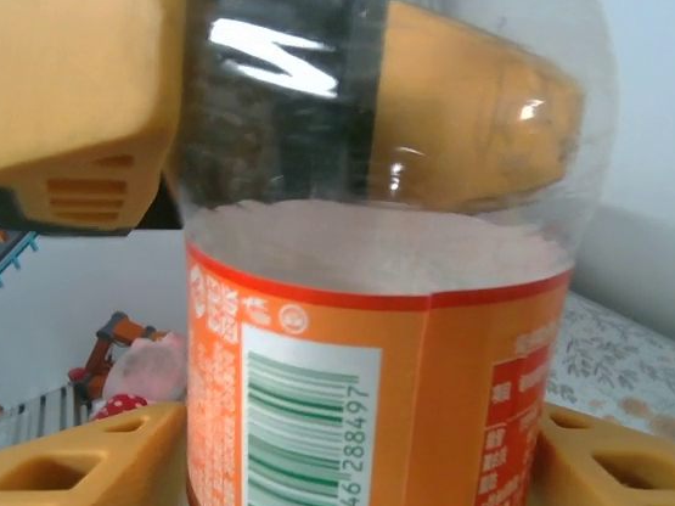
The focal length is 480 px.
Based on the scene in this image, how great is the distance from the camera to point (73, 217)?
75 millimetres

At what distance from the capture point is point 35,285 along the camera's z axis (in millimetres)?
690

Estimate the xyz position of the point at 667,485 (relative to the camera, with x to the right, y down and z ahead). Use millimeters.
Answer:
(49, 34, 70)

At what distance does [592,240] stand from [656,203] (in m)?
0.124

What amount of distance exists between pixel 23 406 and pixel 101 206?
838 mm

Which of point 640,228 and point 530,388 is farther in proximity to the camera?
point 640,228

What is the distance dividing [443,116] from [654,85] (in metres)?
0.674

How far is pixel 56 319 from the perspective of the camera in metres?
0.720

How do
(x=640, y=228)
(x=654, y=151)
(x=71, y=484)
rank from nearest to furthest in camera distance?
(x=71, y=484) < (x=654, y=151) < (x=640, y=228)

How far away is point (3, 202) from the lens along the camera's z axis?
0.218 ft

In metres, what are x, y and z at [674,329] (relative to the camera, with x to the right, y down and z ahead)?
(0.474, 0.107, 0.664)

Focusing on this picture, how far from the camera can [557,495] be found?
0.075 metres

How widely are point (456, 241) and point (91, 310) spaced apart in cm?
79.3

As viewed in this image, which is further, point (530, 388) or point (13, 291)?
point (13, 291)

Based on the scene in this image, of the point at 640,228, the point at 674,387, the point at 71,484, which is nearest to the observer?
the point at 71,484

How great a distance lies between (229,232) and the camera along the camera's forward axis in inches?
2.40

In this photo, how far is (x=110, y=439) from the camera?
0.075 meters

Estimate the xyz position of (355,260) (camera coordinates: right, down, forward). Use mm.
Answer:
(2, 1, 57)

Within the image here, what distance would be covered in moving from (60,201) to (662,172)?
0.715 m

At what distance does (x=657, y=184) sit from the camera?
2.031 feet

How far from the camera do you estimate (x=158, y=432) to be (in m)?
0.082
